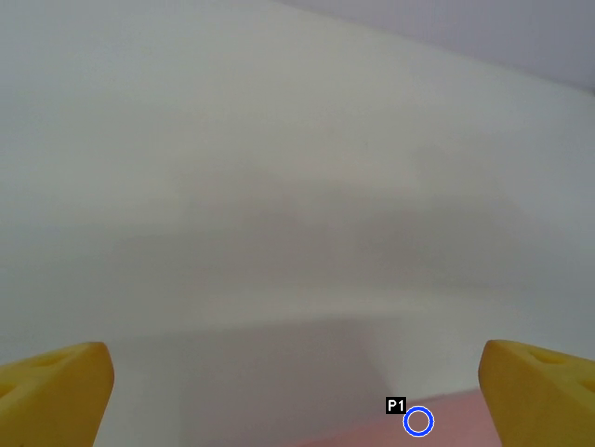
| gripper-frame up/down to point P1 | 0.175 m down |
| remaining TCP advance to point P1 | 0.107 m |
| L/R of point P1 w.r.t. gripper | right |
